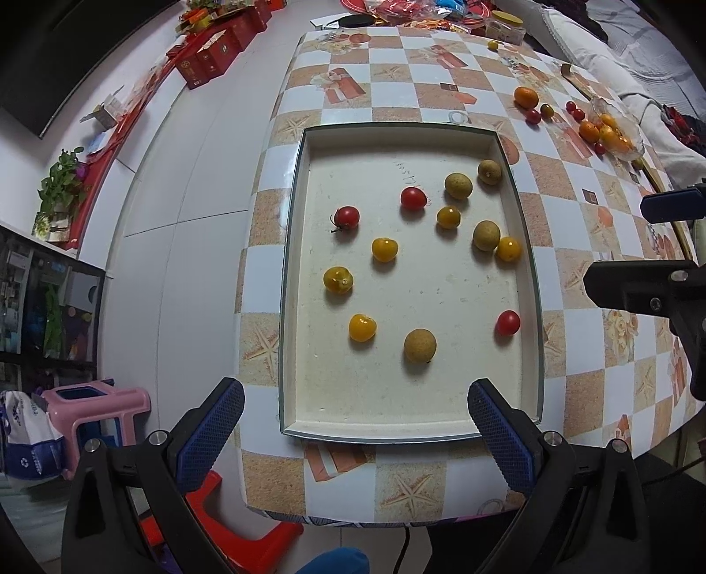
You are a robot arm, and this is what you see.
### Suppose the planner flips the frame vertically. Which side, left or right, holds the pink stool at (x=131, y=403)?
[A] left [B] right
[A]

### If this photo were printed on clear film and viewed from the front, would the yellow tomato at (x=361, y=327) be on the left or right of the pink stool at (x=131, y=403)?
[A] right [B] left
[A]

### If a second camera were placed far out along the first camera's view direction, facing back at it, which object would it see as more distant, the yellow tomato at (x=361, y=327) or the pink stool at (x=131, y=403)?
[A] the yellow tomato [B] the pink stool
[A]

